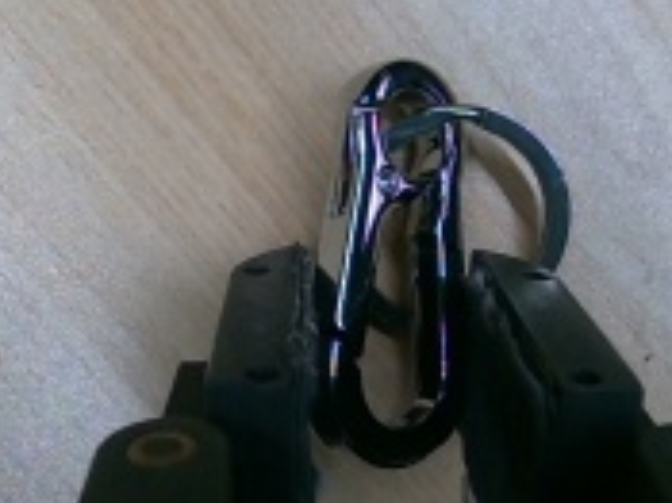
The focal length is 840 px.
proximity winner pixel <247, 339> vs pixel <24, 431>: pixel <247, 339>
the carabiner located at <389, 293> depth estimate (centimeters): 9.6
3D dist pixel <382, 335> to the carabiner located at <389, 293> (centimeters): 0.5
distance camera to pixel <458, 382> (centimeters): 9.1
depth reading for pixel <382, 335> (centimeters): 9.5
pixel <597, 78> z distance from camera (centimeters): 11.2
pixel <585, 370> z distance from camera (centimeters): 7.3
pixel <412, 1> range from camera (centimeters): 10.9
